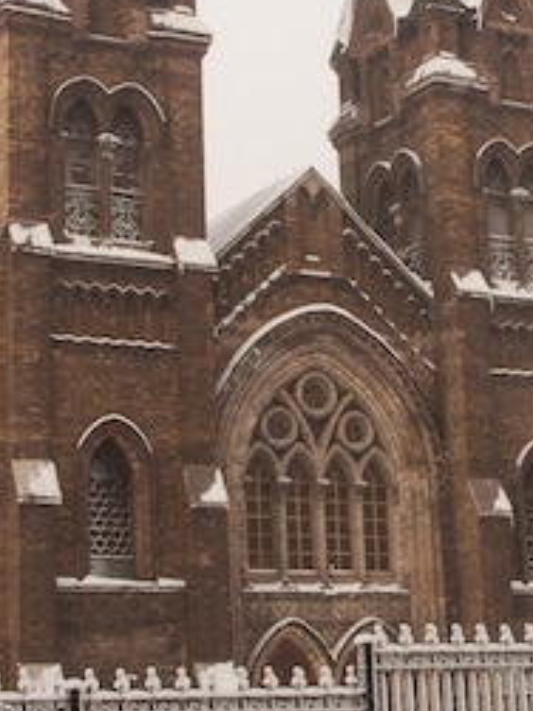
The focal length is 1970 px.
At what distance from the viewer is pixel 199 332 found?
106 ft

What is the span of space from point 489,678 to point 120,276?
18.0 m

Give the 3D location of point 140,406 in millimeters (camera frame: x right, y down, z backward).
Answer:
(-1992, 793, -31679)

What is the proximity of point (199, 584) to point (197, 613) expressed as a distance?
1.40ft

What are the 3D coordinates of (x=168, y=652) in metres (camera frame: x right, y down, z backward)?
(-1.47, 4.49, -30.68)

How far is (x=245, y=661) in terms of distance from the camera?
31.8 meters

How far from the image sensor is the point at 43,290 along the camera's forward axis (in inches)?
1230

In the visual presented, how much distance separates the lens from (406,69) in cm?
3703

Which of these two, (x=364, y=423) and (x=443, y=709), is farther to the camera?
(x=364, y=423)

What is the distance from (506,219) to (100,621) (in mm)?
11386

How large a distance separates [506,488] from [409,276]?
13.5 ft

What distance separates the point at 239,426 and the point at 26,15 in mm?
7601

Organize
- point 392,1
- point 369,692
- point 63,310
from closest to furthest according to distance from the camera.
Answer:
point 369,692 < point 63,310 < point 392,1

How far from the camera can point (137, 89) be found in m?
33.2

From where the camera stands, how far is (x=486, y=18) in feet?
121

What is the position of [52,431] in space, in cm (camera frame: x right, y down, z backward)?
(-328, 116, -3089)

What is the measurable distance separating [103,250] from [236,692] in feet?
61.0

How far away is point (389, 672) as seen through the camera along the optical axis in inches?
567

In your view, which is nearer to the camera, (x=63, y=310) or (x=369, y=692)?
(x=369, y=692)

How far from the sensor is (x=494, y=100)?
36.6m

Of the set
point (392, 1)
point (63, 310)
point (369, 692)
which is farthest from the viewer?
point (392, 1)

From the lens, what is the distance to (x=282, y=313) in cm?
3361

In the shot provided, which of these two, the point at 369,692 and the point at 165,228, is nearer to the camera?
the point at 369,692
